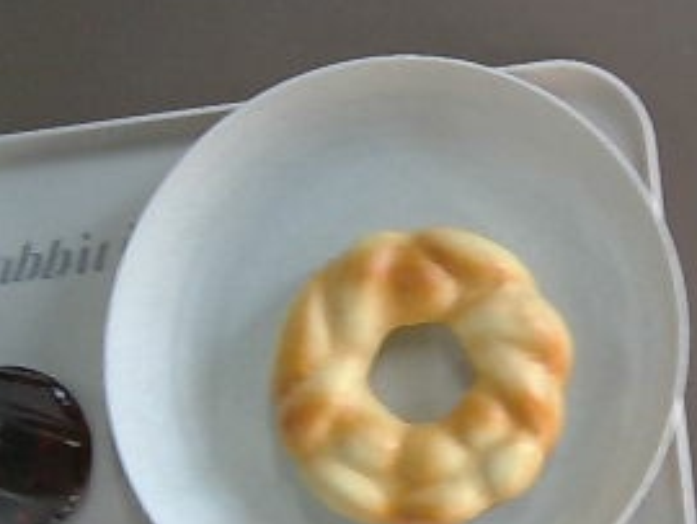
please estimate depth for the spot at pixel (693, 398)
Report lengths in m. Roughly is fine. 0.39 metres
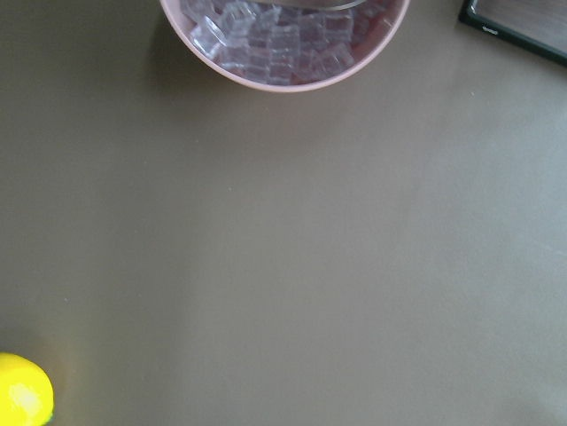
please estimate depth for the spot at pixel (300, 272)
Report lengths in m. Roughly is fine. 0.42 metres
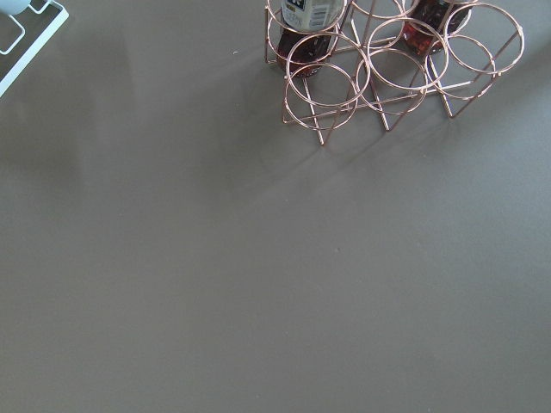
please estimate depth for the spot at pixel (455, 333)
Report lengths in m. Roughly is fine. 0.47 metres
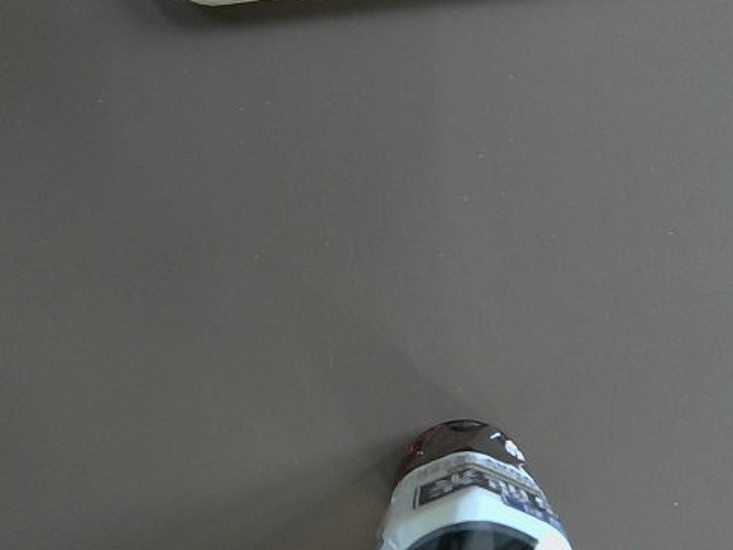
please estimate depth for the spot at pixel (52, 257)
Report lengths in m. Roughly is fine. 0.38 metres
